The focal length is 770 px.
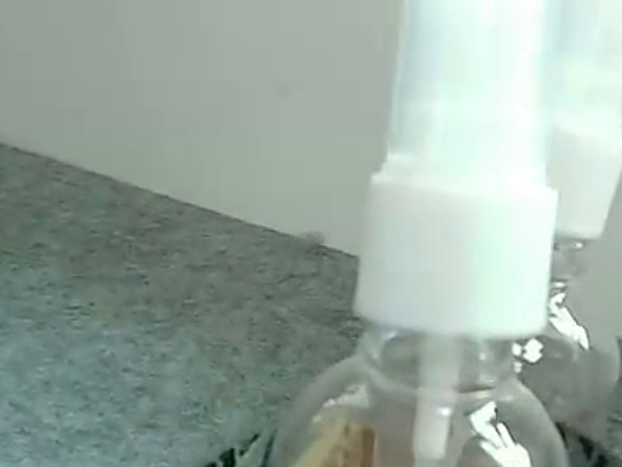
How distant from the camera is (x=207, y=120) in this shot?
40.4 cm

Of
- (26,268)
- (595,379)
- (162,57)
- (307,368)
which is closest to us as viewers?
(595,379)

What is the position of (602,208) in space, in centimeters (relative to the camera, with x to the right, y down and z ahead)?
(4.7, -0.4, 12.2)

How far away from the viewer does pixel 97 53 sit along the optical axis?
42.8cm

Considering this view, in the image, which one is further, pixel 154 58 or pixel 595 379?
pixel 154 58

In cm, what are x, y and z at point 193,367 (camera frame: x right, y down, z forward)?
(-4.2, 4.8, 27.4)

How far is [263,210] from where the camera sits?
1.320 feet

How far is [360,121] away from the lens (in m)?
0.361

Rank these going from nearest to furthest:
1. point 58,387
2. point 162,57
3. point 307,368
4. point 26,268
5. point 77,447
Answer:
1. point 77,447
2. point 58,387
3. point 307,368
4. point 26,268
5. point 162,57

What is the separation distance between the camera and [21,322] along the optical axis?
11.48 inches

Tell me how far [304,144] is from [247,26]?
0.060 meters

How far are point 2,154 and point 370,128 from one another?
22.5cm

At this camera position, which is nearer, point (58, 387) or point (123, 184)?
point (58, 387)

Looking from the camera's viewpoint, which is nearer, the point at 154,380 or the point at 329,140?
the point at 154,380

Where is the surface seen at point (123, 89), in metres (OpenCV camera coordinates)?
(-0.098, -0.075, 0.426)

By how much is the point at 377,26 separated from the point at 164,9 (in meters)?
0.116

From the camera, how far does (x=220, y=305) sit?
317 mm

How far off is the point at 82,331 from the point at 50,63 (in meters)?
0.210

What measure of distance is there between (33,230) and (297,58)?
0.144 m

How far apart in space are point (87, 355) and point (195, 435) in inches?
2.33

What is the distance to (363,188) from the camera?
0.370 metres

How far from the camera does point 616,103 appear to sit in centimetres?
11.9

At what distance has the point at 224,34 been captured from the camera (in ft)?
1.262
